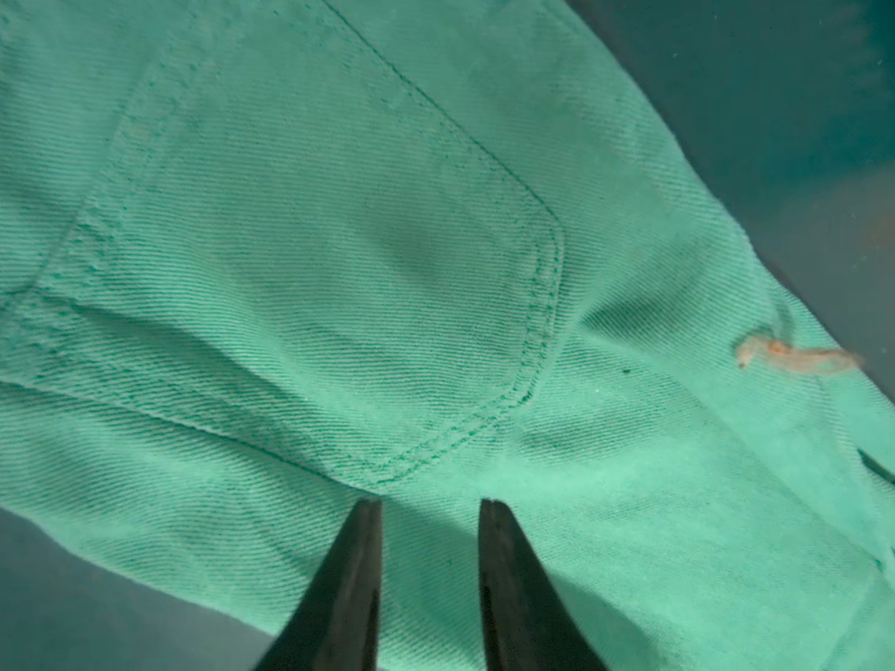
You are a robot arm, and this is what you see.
**Question:** As pictured, are the gripper fingers to the right or the left of the cloth near (295, 239)?
**Answer:** right

**Question:** which way from the pocket is the gripper in the image, left or right?
**Answer:** right

